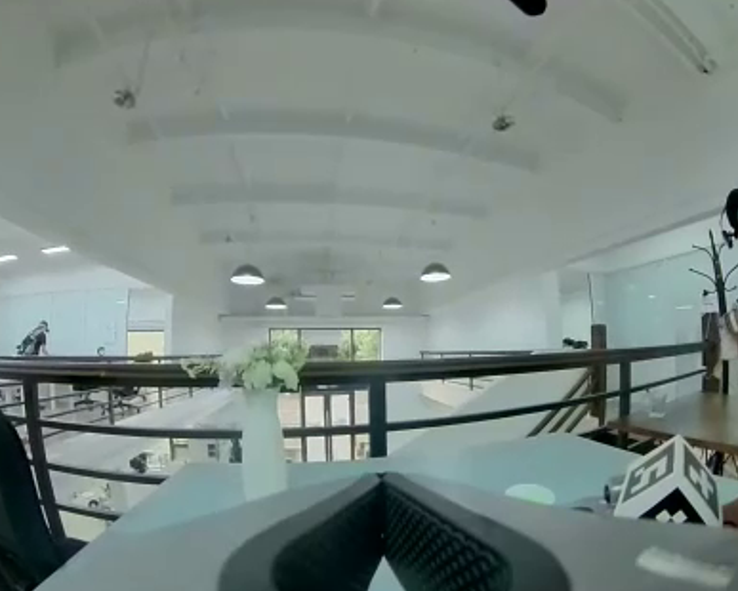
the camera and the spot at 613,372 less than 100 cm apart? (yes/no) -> no
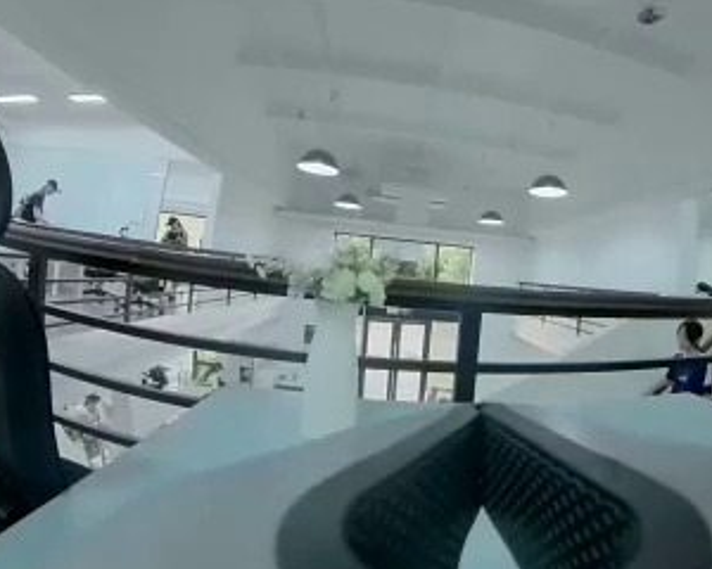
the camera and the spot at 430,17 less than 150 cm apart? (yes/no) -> no
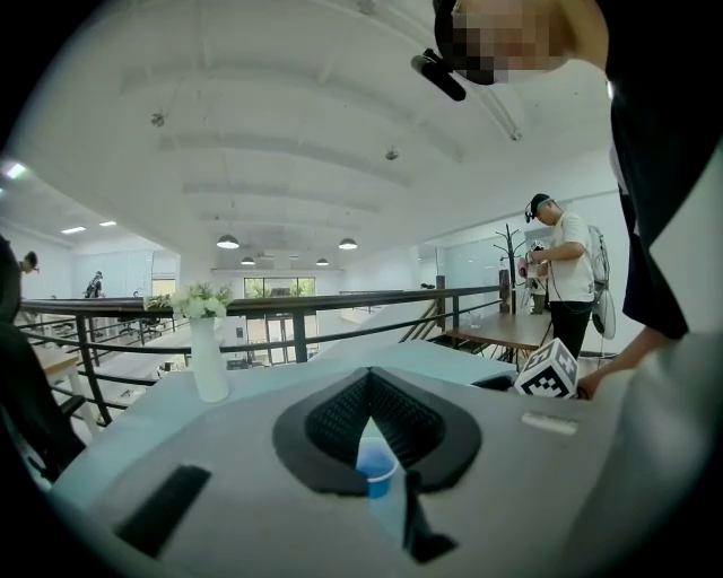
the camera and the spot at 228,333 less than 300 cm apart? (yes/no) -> no
